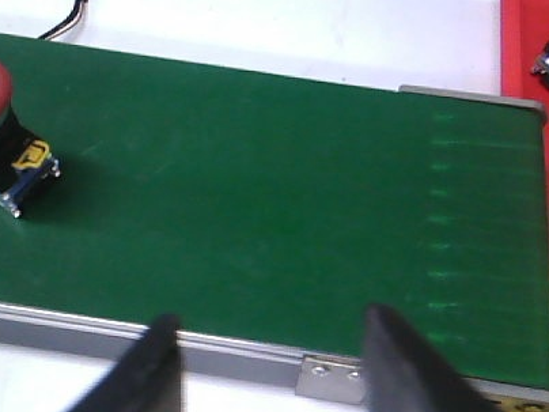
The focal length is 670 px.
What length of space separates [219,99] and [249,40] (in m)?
0.126

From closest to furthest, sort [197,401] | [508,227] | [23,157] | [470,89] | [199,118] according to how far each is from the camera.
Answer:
1. [197,401]
2. [23,157]
3. [508,227]
4. [199,118]
5. [470,89]

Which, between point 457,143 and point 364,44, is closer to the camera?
point 457,143

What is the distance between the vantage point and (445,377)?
86 mm

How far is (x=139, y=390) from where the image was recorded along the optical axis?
0.272 ft

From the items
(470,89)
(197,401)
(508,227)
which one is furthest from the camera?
(470,89)

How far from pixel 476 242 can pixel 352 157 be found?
72mm

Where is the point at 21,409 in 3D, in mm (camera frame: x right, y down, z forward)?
(-128, 103, 345)

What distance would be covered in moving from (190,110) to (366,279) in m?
0.125

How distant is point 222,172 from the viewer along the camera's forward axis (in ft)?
1.087

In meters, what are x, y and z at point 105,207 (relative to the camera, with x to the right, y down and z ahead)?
(-0.081, 0.001, 0.320)

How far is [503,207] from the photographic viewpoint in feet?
1.077

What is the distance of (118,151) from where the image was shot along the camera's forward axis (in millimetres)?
334

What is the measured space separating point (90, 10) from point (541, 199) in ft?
1.056

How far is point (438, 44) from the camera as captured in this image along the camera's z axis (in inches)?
18.29

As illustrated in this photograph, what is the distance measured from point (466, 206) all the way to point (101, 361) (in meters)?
0.204

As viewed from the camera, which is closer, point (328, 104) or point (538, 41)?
point (328, 104)

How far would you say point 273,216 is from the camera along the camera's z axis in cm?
32.1

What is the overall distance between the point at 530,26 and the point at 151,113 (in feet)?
0.936

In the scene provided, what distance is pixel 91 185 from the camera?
12.77 inches

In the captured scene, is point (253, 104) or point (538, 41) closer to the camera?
point (253, 104)

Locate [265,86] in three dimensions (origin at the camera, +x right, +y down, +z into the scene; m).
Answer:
(-0.005, -0.064, 0.354)

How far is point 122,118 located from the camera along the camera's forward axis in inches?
13.47
